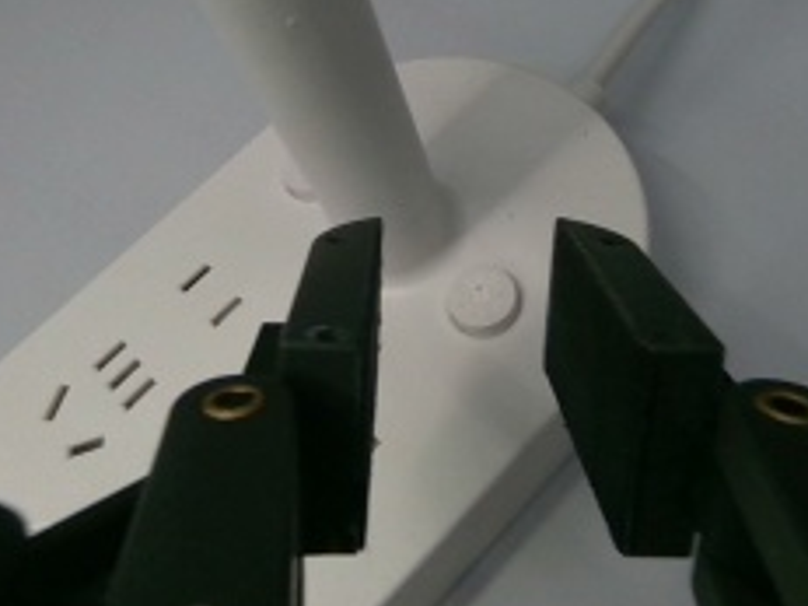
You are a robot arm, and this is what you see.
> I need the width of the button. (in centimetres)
1.3
